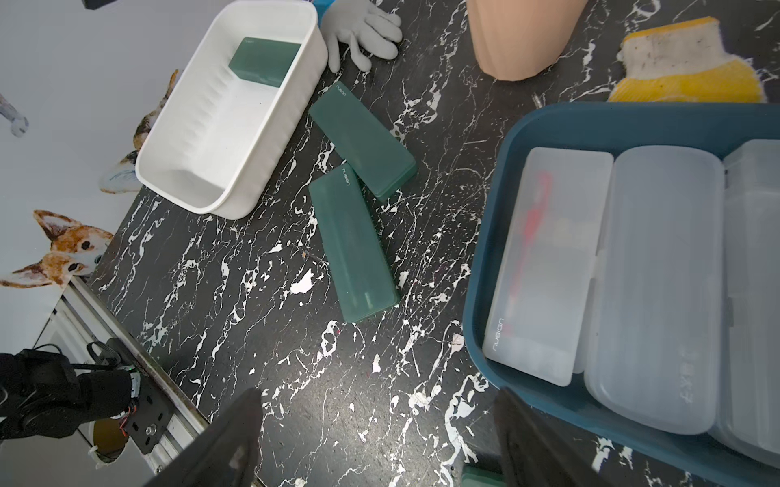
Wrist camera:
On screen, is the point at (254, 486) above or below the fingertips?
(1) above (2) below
(2) below
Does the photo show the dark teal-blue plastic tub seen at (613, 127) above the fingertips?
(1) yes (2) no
(1) yes
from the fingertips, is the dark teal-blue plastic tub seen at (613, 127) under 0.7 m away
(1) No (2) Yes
(2) Yes
